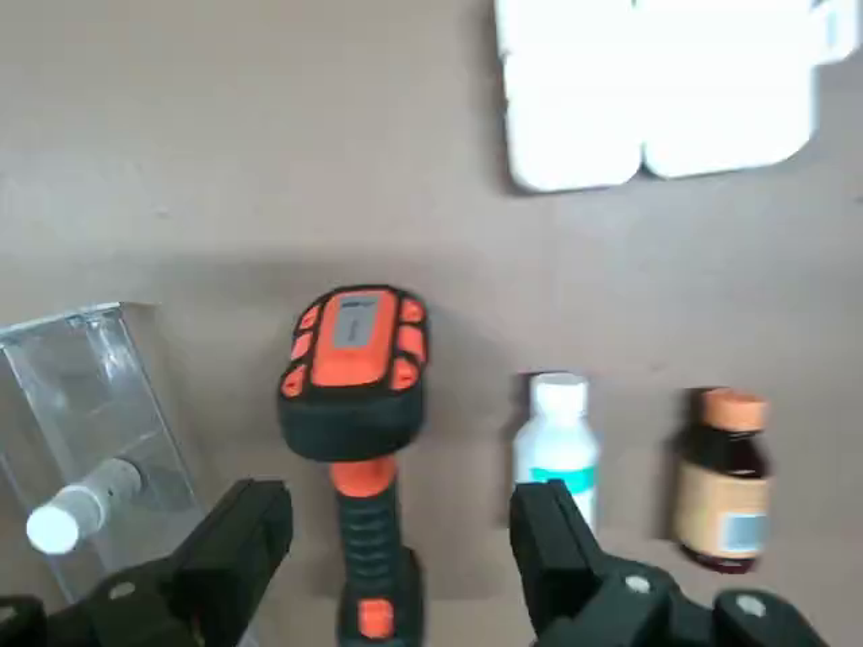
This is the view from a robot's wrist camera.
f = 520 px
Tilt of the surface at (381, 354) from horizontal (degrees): 63
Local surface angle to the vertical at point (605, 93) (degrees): 76
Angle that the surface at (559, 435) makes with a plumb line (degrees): 46
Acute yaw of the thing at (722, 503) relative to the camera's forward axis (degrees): 3
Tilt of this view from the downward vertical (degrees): 9
